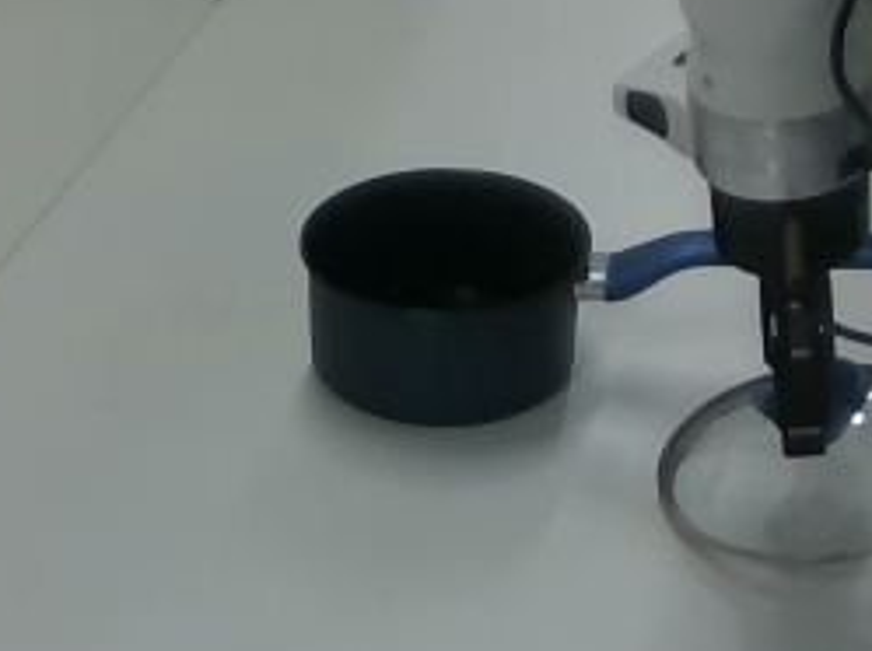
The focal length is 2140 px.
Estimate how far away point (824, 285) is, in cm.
106.2
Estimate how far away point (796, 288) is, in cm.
103.9
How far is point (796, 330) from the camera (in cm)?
104.1
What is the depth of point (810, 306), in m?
1.043
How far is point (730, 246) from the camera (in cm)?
104.5
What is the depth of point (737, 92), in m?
0.964
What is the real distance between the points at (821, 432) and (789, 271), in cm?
11.4
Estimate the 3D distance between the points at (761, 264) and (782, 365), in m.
0.050
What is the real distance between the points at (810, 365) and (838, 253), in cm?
5.5
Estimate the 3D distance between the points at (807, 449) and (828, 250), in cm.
12.8
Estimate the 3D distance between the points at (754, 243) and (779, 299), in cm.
3.6
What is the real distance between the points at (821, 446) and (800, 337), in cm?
9.8
